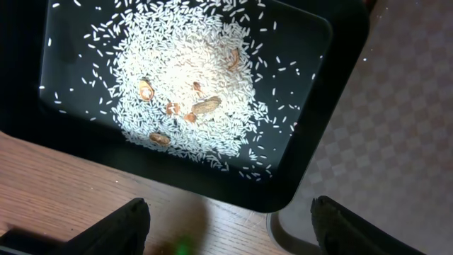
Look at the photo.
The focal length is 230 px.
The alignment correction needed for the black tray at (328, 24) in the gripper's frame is 87 millimeters to the right and 66 millimeters up.
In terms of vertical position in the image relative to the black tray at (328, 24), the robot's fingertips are further down.
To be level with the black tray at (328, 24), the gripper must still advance 146 millimeters.
